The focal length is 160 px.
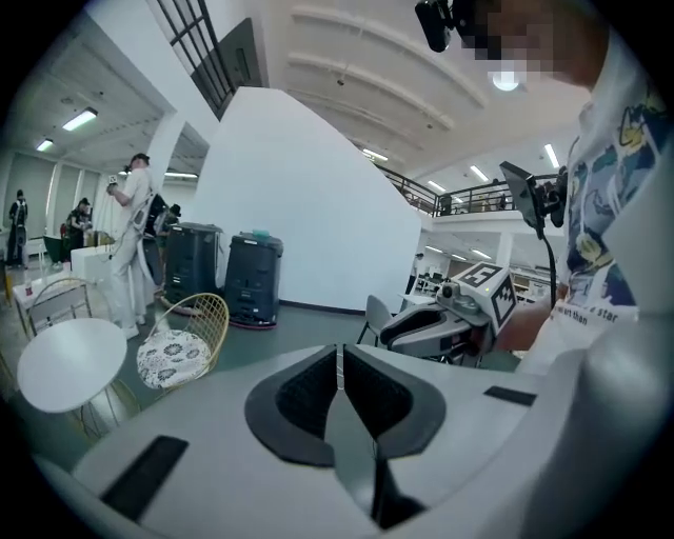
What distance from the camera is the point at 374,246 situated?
2.804 metres

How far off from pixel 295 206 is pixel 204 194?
1.483 m

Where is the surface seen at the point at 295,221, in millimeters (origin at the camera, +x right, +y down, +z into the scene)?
(-679, -733, 2342)

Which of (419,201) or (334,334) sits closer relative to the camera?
(334,334)

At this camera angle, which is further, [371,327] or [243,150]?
[243,150]

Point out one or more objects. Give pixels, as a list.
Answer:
- chair (178,342)

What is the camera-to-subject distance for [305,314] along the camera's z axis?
7.980 feet

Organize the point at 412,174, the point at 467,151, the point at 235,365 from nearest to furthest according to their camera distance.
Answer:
the point at 235,365 → the point at 467,151 → the point at 412,174

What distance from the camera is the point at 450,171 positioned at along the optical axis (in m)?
4.538

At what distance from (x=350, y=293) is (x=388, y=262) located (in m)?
0.933

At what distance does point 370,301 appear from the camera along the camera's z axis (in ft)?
5.124

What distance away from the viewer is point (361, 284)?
282.5 cm

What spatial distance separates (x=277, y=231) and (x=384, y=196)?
2001mm

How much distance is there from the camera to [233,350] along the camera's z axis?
1.271m

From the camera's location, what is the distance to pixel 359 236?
2687mm

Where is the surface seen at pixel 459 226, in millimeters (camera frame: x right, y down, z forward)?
(3809, -1343, 4256)

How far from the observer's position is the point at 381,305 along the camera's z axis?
141.4 cm

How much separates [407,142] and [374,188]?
14.437 ft
